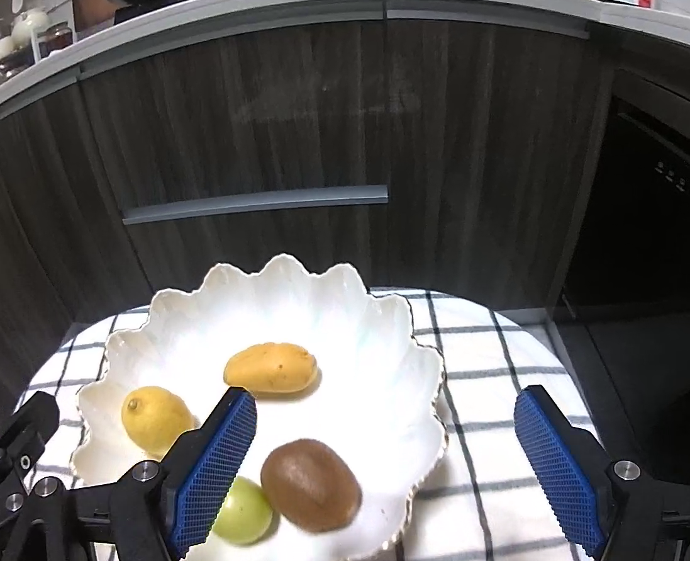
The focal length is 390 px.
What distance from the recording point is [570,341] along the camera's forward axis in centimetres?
76.7

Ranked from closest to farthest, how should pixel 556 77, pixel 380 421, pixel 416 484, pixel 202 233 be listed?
pixel 416 484 → pixel 380 421 → pixel 556 77 → pixel 202 233

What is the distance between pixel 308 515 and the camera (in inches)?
8.14

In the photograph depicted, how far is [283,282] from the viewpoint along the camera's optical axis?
35.9 centimetres

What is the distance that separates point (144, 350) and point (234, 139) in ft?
1.540

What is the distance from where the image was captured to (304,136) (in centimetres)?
65.8

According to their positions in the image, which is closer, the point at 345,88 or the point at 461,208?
the point at 345,88

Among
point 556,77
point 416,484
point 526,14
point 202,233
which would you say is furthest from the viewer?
point 202,233

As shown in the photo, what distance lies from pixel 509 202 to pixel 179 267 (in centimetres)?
74.1

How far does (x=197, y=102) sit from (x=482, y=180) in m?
0.550

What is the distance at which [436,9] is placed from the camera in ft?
1.616

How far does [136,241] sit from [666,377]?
42.19 inches

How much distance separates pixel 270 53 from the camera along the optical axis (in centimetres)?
55.8

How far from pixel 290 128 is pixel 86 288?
73.8 centimetres

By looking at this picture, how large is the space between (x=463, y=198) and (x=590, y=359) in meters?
0.433

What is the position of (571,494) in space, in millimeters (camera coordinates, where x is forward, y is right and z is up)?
(66, 49, -48)

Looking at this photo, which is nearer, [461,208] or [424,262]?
[461,208]

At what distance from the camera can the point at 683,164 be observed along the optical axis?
1.174 ft

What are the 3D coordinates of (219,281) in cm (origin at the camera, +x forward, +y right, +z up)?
(35.6, -12.0, 0.0)

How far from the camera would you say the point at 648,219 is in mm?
463

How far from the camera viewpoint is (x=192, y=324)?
1.140 feet

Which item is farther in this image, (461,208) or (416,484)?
(461,208)

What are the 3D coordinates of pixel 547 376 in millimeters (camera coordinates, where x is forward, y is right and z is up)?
(309, 181, -87)
